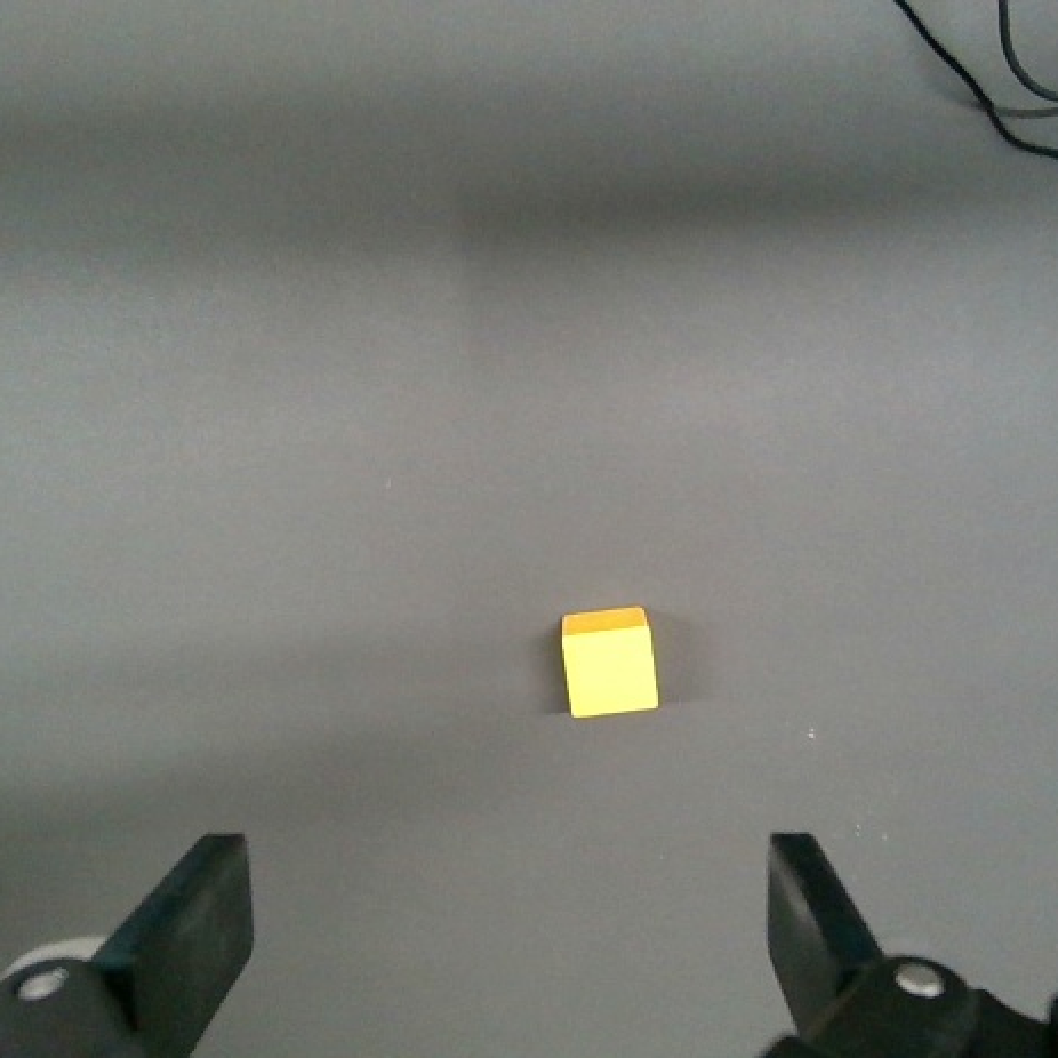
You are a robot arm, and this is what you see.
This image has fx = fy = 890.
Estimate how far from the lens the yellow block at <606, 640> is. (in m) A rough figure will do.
0.50 m from the camera.
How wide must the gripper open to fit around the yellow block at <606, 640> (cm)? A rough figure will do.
It's about 5 cm across.
